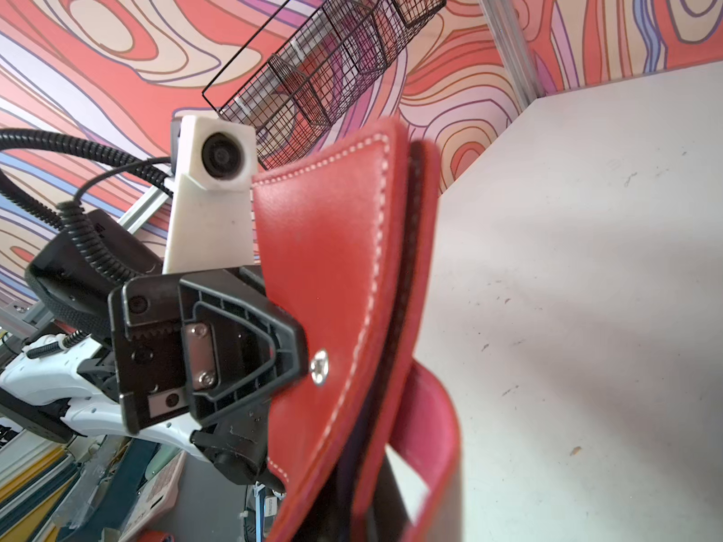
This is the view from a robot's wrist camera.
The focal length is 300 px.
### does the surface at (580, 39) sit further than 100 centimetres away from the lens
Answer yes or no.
No.

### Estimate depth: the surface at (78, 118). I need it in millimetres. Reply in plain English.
The range from the camera to the surface at (78, 118) is 457 millimetres.

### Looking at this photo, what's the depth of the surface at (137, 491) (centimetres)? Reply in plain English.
Seen from the camera, the surface at (137, 491) lies at a depth of 63.6 centimetres.

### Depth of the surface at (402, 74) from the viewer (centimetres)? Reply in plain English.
The surface at (402, 74) is at a depth of 61.2 centimetres.

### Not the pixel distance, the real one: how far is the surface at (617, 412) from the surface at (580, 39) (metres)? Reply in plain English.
The estimated distance from the surface at (580, 39) to the surface at (617, 412) is 0.614 metres.

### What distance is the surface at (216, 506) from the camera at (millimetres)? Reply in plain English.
The z-distance from the camera to the surface at (216, 506) is 456 millimetres.

